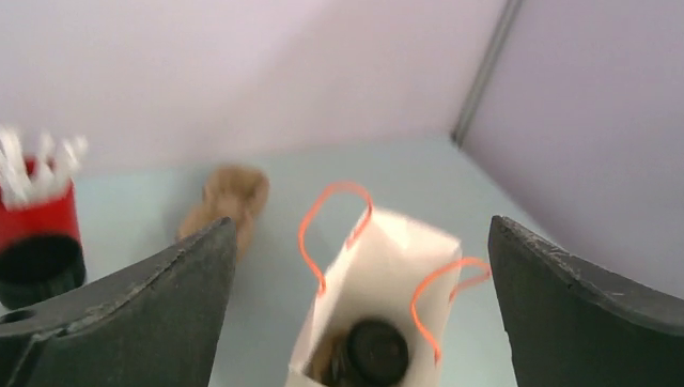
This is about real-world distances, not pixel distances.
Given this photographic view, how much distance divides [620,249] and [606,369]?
1.015 m

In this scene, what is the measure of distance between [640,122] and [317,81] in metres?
0.645

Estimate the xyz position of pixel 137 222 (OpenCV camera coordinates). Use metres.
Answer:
(-0.347, 0.049, 0.801)

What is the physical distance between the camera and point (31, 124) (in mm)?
758

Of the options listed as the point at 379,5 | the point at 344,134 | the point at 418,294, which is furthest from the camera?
the point at 344,134

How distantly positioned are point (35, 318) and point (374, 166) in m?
0.999

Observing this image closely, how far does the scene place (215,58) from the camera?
0.821 meters

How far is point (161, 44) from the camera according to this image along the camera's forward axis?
76.3 cm

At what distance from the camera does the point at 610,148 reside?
91.1cm

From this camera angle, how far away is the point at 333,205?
0.934 m

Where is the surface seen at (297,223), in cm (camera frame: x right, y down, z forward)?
(-8.2, 5.6, 87.4)

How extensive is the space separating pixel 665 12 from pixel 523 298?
920 mm

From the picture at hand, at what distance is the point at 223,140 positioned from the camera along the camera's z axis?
0.946 m

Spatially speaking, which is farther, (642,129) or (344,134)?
(344,134)

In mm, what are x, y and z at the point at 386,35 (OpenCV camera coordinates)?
(94, -334, 953)

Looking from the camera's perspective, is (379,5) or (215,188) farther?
(379,5)

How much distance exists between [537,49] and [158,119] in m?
0.824

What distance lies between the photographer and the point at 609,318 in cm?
7.5

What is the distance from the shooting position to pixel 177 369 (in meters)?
0.107

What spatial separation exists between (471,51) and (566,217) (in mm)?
456

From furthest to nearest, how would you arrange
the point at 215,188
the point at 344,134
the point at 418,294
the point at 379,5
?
the point at 344,134
the point at 379,5
the point at 215,188
the point at 418,294

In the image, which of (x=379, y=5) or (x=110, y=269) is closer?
(x=110, y=269)

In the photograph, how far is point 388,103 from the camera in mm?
1088
